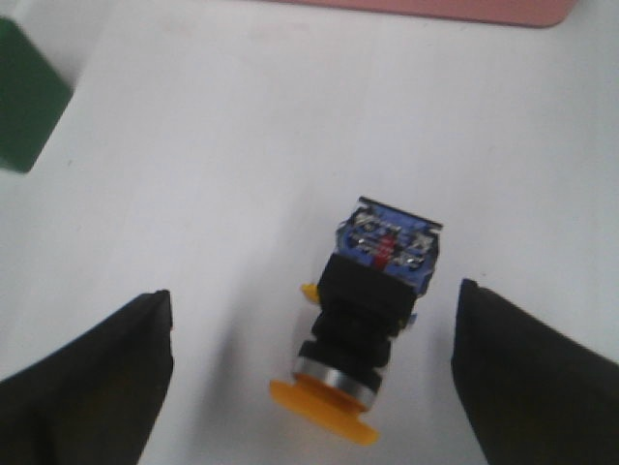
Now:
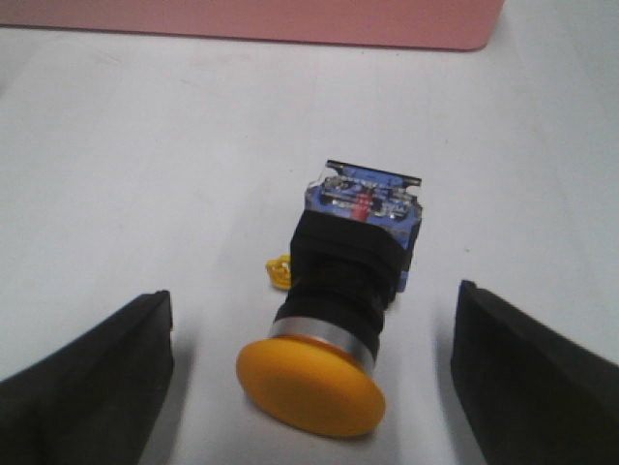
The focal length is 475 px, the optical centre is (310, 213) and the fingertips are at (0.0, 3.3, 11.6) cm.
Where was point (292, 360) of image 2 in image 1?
[302, 409]
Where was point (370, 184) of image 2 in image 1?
[394, 227]
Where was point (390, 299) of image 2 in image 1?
[401, 328]
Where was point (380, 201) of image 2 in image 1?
[400, 249]
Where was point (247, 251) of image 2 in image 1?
[288, 259]
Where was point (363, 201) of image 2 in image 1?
[384, 247]
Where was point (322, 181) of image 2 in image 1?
[352, 220]
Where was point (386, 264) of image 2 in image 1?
[394, 311]
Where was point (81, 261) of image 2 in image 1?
[157, 256]
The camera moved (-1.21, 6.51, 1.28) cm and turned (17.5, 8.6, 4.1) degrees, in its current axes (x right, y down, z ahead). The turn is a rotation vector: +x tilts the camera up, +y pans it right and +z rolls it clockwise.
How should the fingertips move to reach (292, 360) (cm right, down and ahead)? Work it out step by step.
Same point in image 1: (302, 409)
Lens distortion: small
Corrected for the turn = (302, 409) rotated by (-17.5, -8.6, -4.1) degrees = (244, 618)
Parallax in y = 618 - 360 = 258 px
Pixels from centre = 618 - 213 = 405 px
Depth = (focal length * move down - pixels from centre * move ahead) / parallax = (475 * 6.51 - 405 * 1.28) / 258 = (3092.25 - 518.4) / 258 = 2573.85 / 258 = 10.0 cm
Right of the camera = (x - centre x) * depth / focal length = (292 - 310) * 10.0 / 475 = -0.4 cm
Down from the camera = (y - centre y) * depth / focal length = (360 - 213) * 10.0 / 475 = 3.1 cm
From the fingertips = (right, down, depth) - fingertips = (-0.4, 3.1, 10.0) - (0.0, 3.3, 11.6) = (-0.4, -0.2, -1.6) cm
Would closing now pinch that exact spot? yes
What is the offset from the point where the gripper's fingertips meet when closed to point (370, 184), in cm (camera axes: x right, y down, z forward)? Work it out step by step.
Same point in image 1: (394, 227)
Lens distortion: small
Corrected for the turn = (394, 227) rotated by (-17.5, -8.6, -4.1) degrees = (330, 373)
Parallax in y = 373 - 184 = 189 px
Pixels from centre = 373 - 213 = 160 px
Depth = (focal length * move down - pixels from centre * move ahead) / parallax = (475 * 6.51 - 160 * 1.28) / 189 = (3092.25 - 204.8) / 189 = 2887.45 / 189 = 15.3 cm
Right of the camera = (x - centre x) * depth / focal length = (370 - 310) * 15.3 / 475 = 1.9 cm
Down from the camera = (y - centre y) * depth / focal length = (184 - 213) * 15.3 / 475 = -0.9 cm
From the fingertips = (right, down, depth) - fingertips = (1.9, -0.9, 15.3) - (0.0, 3.3, 11.6) = (1.9, -4.2, 3.7) cm
Would closing now pinch that exact spot? no
